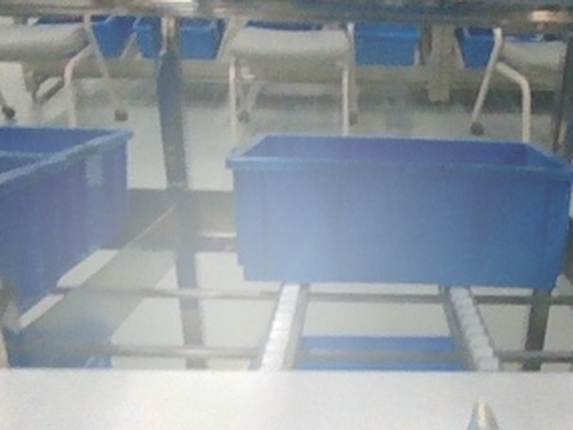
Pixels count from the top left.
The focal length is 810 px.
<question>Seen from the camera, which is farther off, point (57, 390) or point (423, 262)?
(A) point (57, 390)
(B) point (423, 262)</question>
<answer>B</answer>
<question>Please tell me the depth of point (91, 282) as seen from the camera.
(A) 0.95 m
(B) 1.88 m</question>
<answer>A</answer>
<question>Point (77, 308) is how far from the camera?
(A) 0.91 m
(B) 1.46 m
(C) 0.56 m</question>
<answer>A</answer>
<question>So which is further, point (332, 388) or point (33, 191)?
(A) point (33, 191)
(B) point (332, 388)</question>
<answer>A</answer>
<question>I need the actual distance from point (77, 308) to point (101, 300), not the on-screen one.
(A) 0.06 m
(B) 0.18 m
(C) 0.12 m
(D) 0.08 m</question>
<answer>D</answer>
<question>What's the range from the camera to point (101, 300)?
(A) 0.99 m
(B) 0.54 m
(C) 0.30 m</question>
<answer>A</answer>
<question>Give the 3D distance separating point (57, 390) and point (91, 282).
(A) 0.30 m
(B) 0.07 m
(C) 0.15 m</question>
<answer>A</answer>
